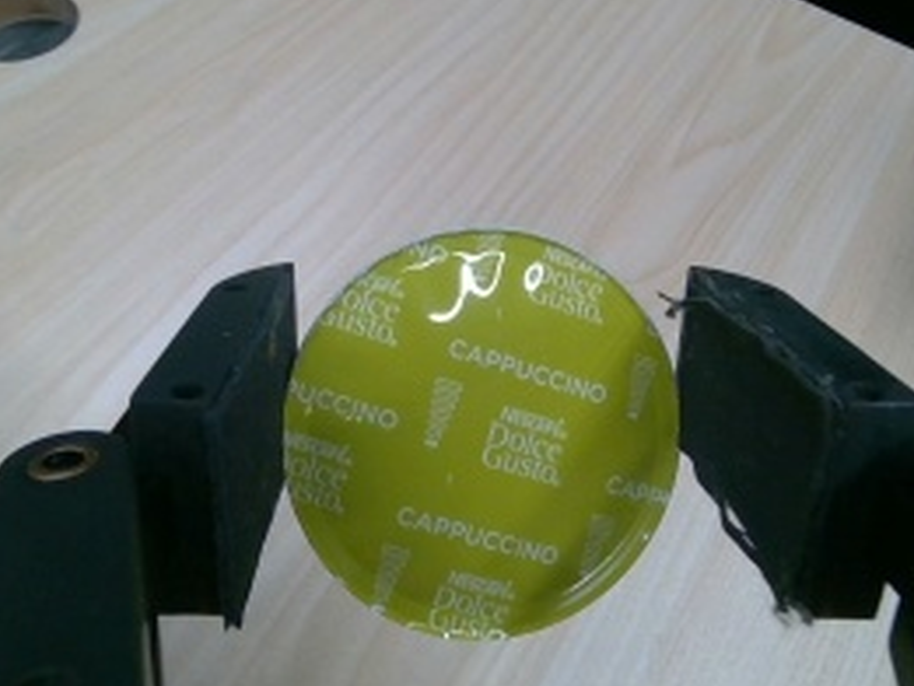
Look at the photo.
Measured side to side, is the green Dolce Gusto cappuccino capsule at (x=481, y=418) larger than 0.07 m?

Nope

How far does the camera sit from the green Dolce Gusto cappuccino capsule at (x=481, y=418)? (Unit: metres) Number only.

0.085

